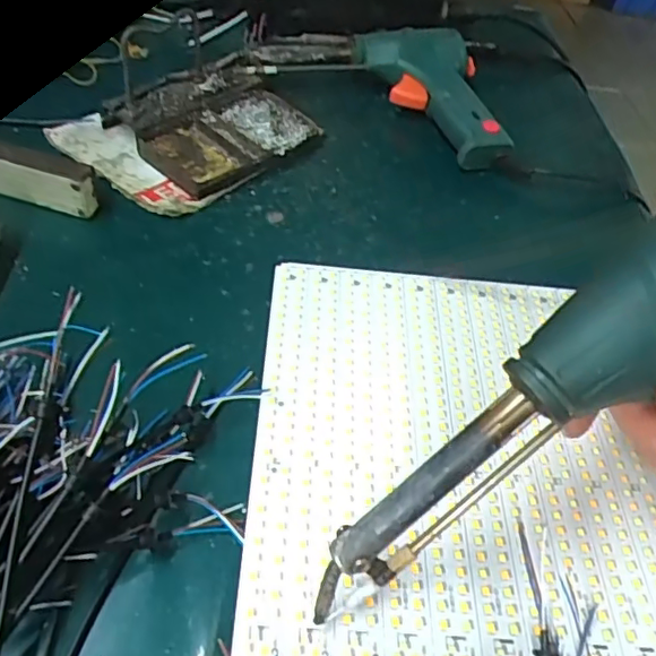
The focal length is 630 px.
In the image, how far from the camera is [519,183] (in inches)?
17.24

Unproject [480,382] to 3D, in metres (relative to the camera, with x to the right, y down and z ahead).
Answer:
(0.076, 0.028, 0.318)

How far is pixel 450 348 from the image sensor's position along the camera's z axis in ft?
1.087

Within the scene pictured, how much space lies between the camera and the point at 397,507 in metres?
0.211

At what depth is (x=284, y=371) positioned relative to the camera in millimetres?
311

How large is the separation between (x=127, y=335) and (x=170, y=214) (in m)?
0.095

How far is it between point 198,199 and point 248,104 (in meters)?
0.108

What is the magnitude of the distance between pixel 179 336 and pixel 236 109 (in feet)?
0.673

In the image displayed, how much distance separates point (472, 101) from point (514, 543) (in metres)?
0.333

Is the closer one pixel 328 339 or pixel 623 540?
pixel 623 540

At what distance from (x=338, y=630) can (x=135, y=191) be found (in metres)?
0.281

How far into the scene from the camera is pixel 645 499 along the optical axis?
0.928 ft

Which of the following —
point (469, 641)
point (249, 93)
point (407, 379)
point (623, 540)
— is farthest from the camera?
point (249, 93)

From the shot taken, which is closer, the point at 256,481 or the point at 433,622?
the point at 433,622

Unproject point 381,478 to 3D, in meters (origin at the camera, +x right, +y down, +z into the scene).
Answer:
(0.023, 0.066, 0.276)

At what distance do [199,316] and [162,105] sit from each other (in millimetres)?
169

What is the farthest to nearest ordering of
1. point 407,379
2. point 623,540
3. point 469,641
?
point 407,379
point 623,540
point 469,641

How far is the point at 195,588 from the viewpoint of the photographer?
243mm

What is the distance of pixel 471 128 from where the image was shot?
0.440 meters

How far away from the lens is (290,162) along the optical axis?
1.403ft

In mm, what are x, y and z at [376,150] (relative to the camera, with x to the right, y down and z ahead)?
(35, -128, 457)

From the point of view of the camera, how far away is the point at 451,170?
0.450 meters
